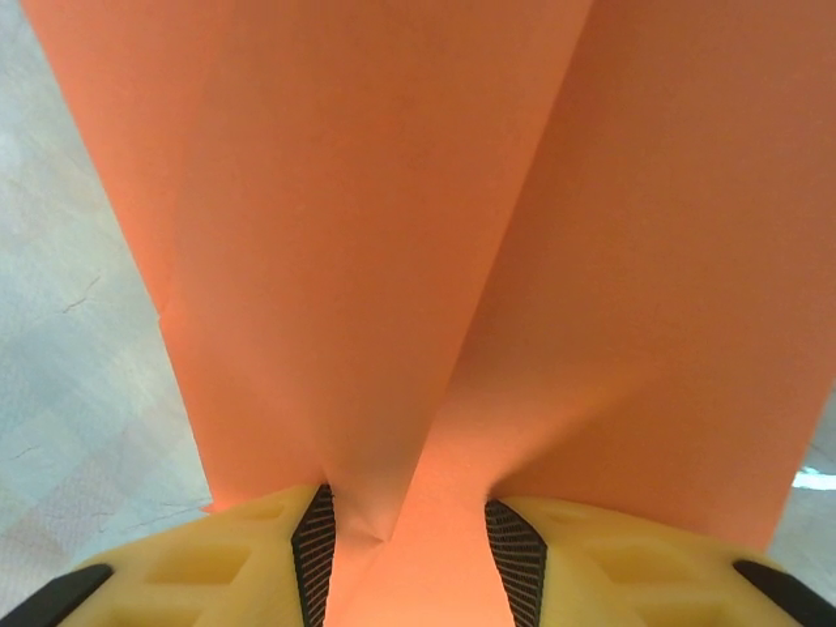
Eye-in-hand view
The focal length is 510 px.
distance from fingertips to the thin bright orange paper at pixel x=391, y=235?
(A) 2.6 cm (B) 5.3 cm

B

